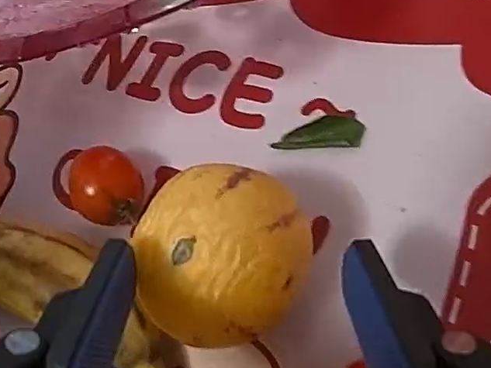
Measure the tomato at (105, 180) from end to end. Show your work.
Physical size ≈ 2.9 cm
Opposite edges: (105, 146), (105, 225)
Size in pixels = 225 - 146 = 79 px
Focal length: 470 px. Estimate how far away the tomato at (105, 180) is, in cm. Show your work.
Depth = focal length * physical size / size in pixels = 470 * 2.9 / 79 = 17.3 cm
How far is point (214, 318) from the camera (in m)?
0.113
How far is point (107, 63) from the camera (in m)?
0.219
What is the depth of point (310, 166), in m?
0.175
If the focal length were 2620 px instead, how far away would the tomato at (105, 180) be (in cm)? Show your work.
Depth = focal length * physical size / size in pixels = 2620 * 2.9 / 79 = 96.2 cm
